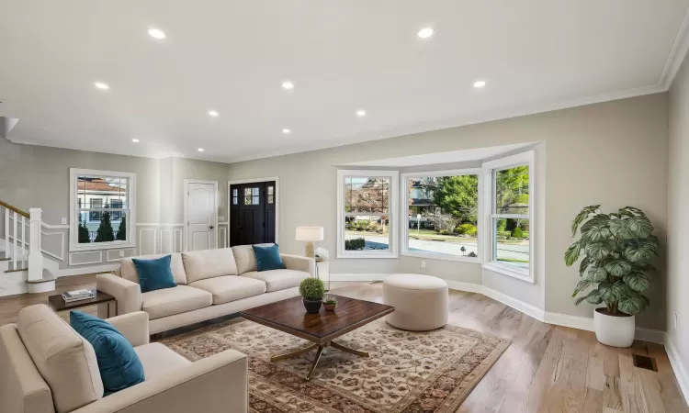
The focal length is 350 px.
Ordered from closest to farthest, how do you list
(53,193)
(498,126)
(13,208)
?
(498,126) → (13,208) → (53,193)

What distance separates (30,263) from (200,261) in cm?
336

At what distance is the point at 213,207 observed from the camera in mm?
8188

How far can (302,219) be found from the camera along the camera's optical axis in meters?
6.73

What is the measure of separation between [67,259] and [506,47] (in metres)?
8.03

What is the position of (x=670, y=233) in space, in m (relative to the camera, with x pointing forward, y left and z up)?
(3.23, -3.03, -0.25)

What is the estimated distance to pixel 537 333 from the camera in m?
3.69

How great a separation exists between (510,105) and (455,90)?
919 millimetres

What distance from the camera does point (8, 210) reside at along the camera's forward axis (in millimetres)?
5555

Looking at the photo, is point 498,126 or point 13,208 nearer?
point 498,126

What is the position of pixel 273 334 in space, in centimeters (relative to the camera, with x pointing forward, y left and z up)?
(361, 74, -133)

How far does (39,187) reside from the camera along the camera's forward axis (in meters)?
6.39

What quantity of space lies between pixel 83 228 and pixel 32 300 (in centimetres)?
231

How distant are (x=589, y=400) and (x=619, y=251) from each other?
161 cm

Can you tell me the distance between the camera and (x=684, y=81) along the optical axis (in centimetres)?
270

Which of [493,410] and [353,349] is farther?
[353,349]

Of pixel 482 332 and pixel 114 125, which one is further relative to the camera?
pixel 114 125

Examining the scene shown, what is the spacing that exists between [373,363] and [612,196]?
303cm

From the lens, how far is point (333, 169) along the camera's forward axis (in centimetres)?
637

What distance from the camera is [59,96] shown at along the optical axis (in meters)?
3.84

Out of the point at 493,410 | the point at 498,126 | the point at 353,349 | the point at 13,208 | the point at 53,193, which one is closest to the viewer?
the point at 493,410

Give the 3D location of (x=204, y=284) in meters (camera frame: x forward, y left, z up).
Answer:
(3.97, 1.60, -0.90)

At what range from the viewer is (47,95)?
3816mm
